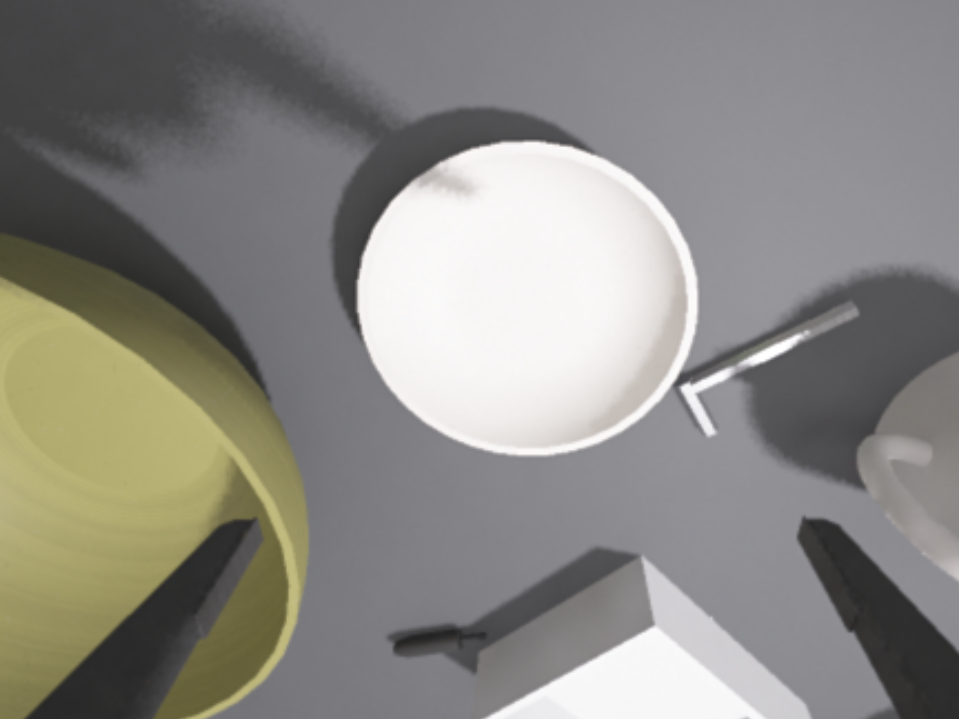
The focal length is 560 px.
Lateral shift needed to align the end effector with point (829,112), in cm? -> 9.6 to the right
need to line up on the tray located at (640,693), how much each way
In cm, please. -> 5.4 to the right, 24.7 down
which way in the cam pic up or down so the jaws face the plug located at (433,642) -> down
